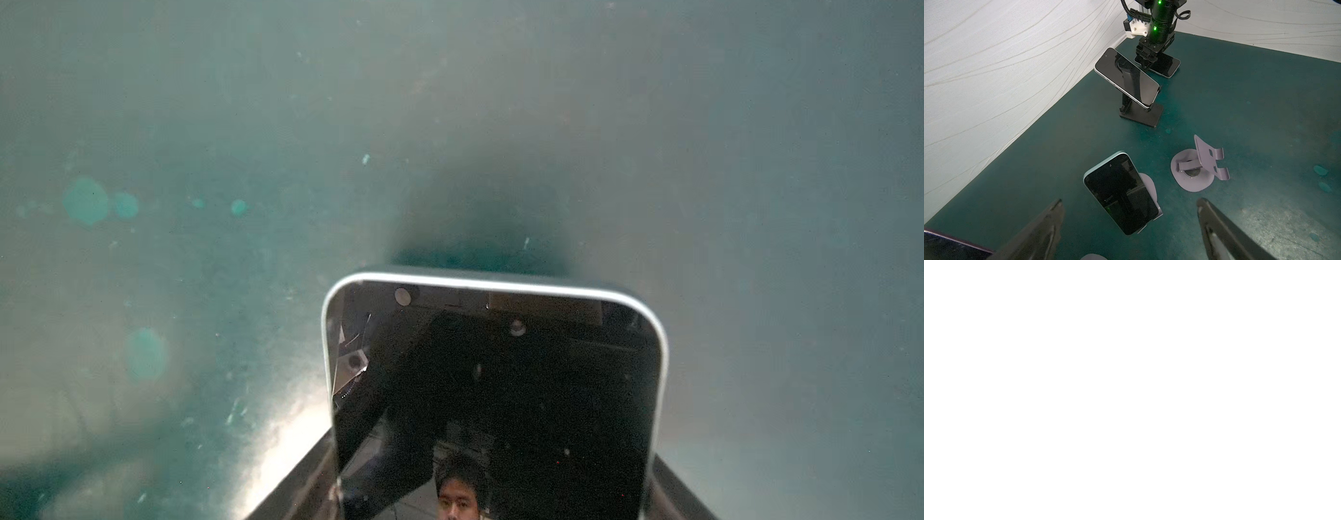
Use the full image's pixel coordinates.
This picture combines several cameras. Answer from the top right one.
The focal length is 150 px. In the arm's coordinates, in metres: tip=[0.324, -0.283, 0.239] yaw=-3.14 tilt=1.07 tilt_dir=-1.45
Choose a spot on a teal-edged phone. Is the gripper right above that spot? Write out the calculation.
Teal-edged phone: pixel (1120, 193)
Going straight down, the gripper lands at: (1152, 221)
Offset right in the picture ≈ -0.040 m
Offset up in the picture ≈ 0.032 m
Picture right, in the arm's axes = (cos(yaw), sin(yaw)) = (cos(-3.14), sin(-3.14)) = (-1.000, -0.002)
Picture up, in the arm's axes = (-sin(yaw), cos(yaw)) = (0.002, -1.000)
Move = offset right × picture right + offset up × picture up = -0.040 × (-1.000, -0.002) + 0.032 × (0.002, -1.000) = (0.040, -0.032) m
Target = tip + move = (0.324, -0.283) + (0.040, -0.032) = (0.364, -0.315) m
Distance to move = √(0.040² + (-0.032)²) = 0.051 m
Lined up (within 0.02 m)? 0.051 ≥ 0.02, so no
